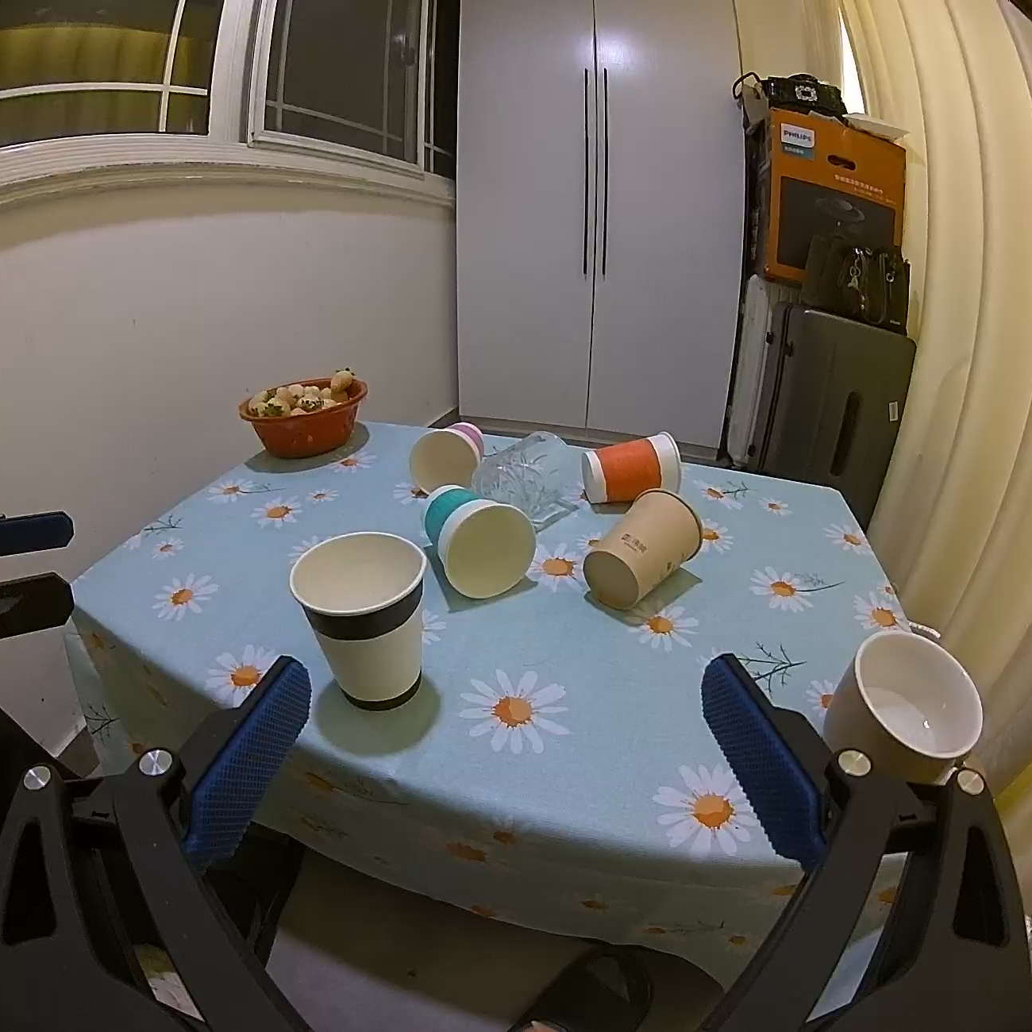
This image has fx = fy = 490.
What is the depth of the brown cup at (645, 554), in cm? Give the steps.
Physical size ≈ 5.6 cm
Endpoints: (618, 521), (665, 578)
Apparent size = √((665 - 618)² + (578 - 521)²) = 74 px
Distance from the camera = focal length × physical size / apparent size = 490 × 5.6 / 74 = 37.1 cm
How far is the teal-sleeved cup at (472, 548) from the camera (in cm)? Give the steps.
Physical size ≈ 7.1 cm
Endpoints: (458, 589), (491, 500)
Apparent size = √((491 - 458)² + (589 - 500)²) = 95 px
Distance from the camera = focal length × physical size / apparent size = 490 × 7.1 / 95 = 36.6 cm
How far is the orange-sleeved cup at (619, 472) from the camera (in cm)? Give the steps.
Physical size ≈ 10.3 cm
Endpoints: (583, 480), (680, 459)
Apparent size = √((680 - 583)² + (480 - 459)²) = 99 px
Distance from the camera = focal length × physical size / apparent size = 490 × 10.3 / 99 = 51.0 cm
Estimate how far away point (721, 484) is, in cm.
55.4
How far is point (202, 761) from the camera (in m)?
0.068
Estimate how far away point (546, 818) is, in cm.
22.0
